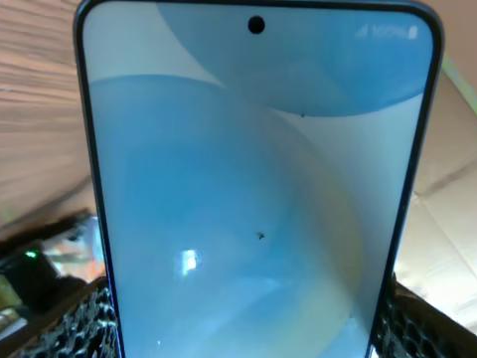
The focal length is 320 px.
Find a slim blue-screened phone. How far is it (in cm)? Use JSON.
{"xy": [251, 199], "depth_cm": 7.9}
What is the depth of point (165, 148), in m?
0.07
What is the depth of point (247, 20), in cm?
6.5
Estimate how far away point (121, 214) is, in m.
0.08
